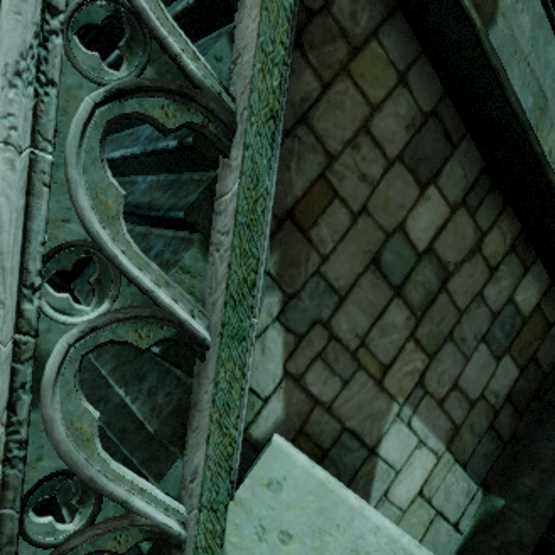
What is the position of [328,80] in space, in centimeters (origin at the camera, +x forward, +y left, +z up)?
(316, -29, 114)

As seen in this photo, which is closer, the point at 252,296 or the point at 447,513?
the point at 252,296

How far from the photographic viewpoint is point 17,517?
2.42 metres

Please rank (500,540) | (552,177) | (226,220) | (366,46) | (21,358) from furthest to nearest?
1. (500,540)
2. (552,177)
3. (366,46)
4. (226,220)
5. (21,358)

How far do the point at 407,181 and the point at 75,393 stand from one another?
7.92ft

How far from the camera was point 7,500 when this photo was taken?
2.39m

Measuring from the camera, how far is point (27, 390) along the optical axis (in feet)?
7.76

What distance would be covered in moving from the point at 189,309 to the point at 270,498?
4.07 ft

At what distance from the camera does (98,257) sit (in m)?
2.53

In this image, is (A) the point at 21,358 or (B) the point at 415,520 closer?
(A) the point at 21,358

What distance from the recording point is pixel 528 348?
4.62 m

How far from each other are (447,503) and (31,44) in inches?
166

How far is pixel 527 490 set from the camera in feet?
14.5

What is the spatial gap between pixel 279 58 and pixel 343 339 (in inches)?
68.5

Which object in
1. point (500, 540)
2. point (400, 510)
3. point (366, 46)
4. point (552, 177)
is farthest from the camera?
point (500, 540)

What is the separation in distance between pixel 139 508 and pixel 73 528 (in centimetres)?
33

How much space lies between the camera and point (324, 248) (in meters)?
3.31

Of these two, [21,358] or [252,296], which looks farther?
[252,296]

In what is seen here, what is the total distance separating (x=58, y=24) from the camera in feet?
7.37

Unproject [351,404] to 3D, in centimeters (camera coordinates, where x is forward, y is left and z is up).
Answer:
(363, -50, -85)

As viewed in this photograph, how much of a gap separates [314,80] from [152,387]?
204 cm

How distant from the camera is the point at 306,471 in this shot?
10.4 ft

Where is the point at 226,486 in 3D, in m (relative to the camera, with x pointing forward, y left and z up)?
(2.92, 0.28, -1.14)
